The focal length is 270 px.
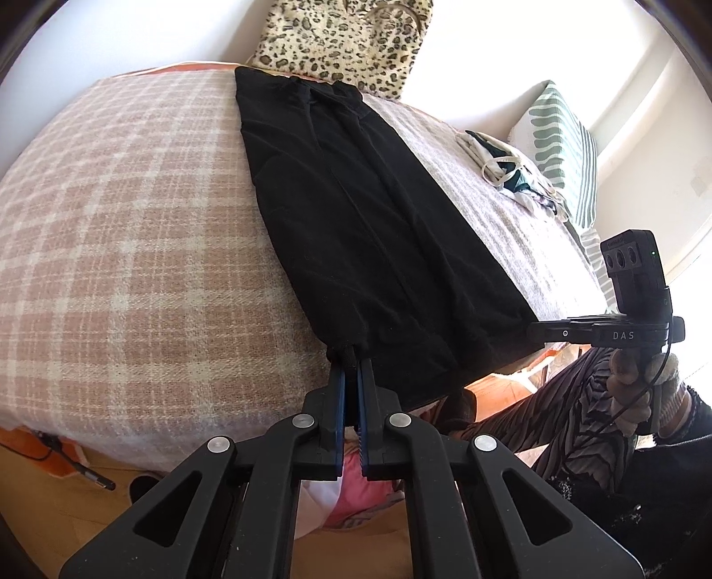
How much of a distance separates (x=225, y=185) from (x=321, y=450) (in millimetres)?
196

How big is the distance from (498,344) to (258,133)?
29.1 centimetres

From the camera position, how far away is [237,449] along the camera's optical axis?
65mm

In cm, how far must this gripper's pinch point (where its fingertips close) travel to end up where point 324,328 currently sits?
2.4

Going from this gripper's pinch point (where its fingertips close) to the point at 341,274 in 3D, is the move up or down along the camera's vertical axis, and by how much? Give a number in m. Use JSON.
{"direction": "up", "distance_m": 0.048}

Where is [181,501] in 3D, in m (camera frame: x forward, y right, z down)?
(0.044, -0.043, 0.052)

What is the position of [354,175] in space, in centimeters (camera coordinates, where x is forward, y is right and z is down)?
(24.5, 0.4, -11.4)

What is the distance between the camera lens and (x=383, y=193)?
24.6cm

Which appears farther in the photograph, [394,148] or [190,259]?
[394,148]

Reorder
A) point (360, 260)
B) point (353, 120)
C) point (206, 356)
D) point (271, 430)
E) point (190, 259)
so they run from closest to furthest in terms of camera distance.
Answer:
point (271, 430), point (206, 356), point (190, 259), point (360, 260), point (353, 120)

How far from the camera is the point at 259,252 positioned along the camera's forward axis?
16.7 centimetres

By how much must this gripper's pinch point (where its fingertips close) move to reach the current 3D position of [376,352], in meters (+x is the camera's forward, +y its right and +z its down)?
(0.029, 0.016, -0.001)

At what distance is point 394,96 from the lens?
0.532 meters

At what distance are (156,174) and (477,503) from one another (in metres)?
0.270

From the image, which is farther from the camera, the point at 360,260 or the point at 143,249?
the point at 360,260

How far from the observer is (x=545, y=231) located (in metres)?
0.470

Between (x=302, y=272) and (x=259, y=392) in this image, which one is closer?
(x=259, y=392)

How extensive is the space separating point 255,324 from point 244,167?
0.479 feet

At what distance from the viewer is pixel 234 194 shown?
18.5 cm

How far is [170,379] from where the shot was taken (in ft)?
0.359

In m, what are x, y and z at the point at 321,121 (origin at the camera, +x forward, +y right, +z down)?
(0.292, -0.036, -0.216)

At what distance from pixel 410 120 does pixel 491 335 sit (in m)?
0.464

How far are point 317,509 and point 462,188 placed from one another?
0.535m

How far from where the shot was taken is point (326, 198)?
8.09 inches

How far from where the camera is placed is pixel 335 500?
36.4cm

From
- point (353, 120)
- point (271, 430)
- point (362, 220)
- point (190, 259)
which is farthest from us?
point (353, 120)

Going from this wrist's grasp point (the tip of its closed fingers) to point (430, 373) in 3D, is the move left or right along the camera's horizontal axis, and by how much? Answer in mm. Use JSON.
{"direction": "right", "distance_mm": 53}
